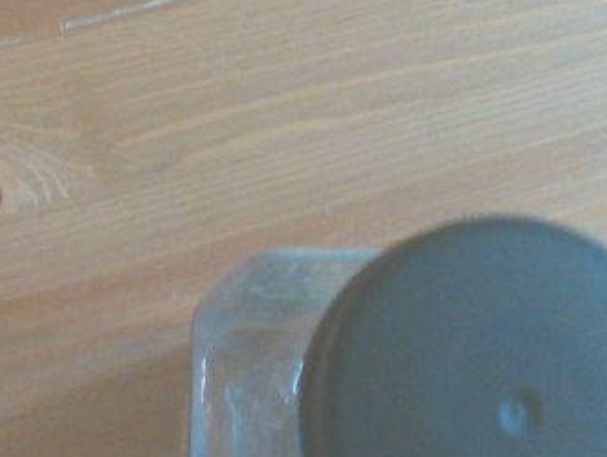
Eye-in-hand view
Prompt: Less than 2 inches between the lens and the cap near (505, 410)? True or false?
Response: False

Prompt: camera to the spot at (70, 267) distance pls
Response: 304 millimetres or so.

